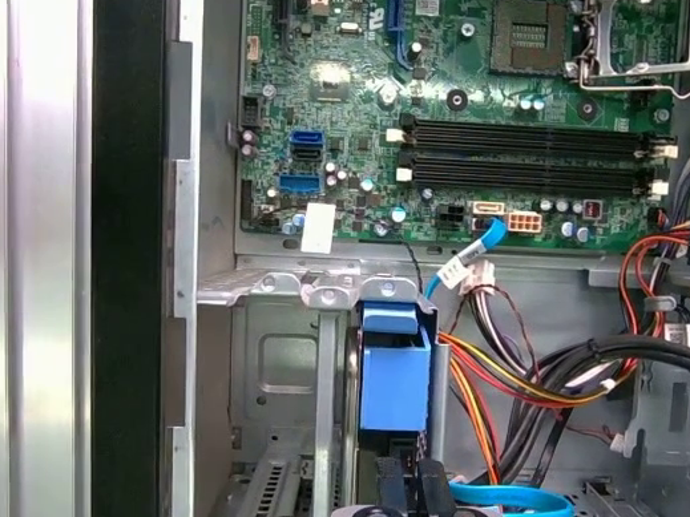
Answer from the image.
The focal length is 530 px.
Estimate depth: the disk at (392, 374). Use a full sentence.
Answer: Relative to the camera, the disk at (392, 374) sits at a depth of 6.3 in.
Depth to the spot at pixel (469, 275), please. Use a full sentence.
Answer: The range from the camera to the spot at pixel (469, 275) is 11.8 in.
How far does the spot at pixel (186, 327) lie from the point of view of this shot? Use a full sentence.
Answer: Measured from the camera, the spot at pixel (186, 327) is 6.0 in away.
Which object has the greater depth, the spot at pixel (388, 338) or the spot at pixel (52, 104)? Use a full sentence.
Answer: Between the spot at pixel (52, 104) and the spot at pixel (388, 338), the one that lies farther from the camera is the spot at pixel (52, 104).
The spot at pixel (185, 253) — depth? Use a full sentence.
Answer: From where the picture was taken, the spot at pixel (185, 253) is about 5.9 in away.
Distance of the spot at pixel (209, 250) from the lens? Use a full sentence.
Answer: Looking through the camera, the spot at pixel (209, 250) is about 10.1 in away.
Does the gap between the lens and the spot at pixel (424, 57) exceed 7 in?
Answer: yes
